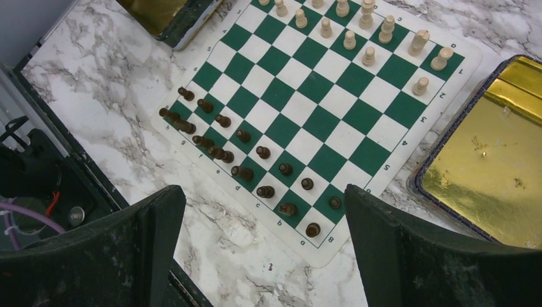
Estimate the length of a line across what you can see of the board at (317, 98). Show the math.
Physical span ≈ 33.3 cm
Opposite edges: (220, 24), (403, 163)
Span in pixels = √((403 - 220)² + (163 - 24)²) = 230 px
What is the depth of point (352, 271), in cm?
33.0
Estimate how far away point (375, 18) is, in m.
0.371
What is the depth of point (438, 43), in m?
0.347
